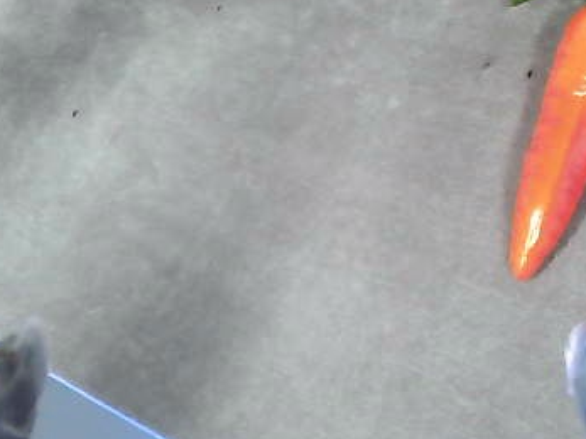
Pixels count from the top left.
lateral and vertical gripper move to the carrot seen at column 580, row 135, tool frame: right 13 cm; down 3 cm
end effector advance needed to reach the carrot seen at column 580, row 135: 23 cm
